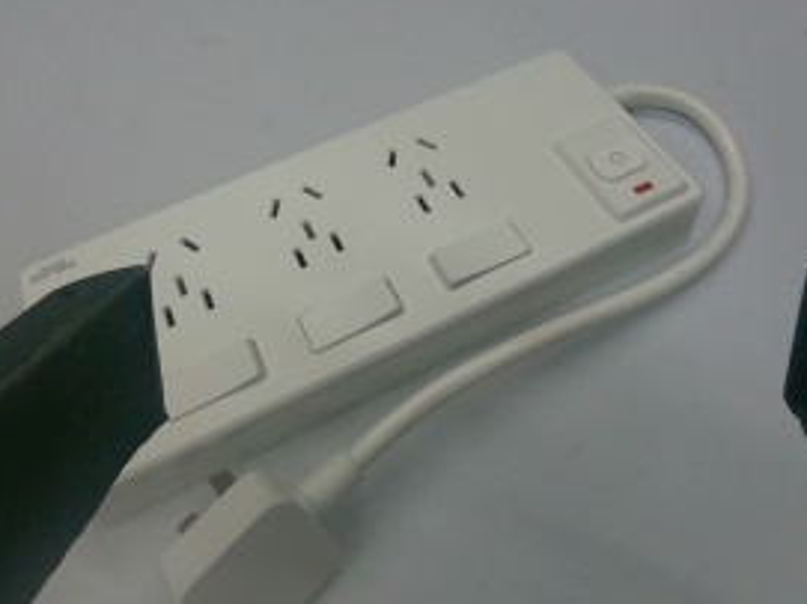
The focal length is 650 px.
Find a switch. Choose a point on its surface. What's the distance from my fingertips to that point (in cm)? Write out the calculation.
Where the fingertips would meet: at (461, 283), depth: about 11.2 cm
Switch: at (474, 254), depth: about 20.2 cm
Ahead = object depth - fingertip depth = 20.2 - 11.2 = 9.0 cm
Right of the fingertips: about 1.1 cm
Down from the fingertips: about -0.4 cm
Distance = sqrt(ahead^2 + right^2 + down^2) = sqrt(9.0^2 + 1.1^2 + (-0.4)^2) = 9.1 cm
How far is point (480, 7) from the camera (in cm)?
31.0
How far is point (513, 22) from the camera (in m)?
0.302
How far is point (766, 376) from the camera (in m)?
0.198
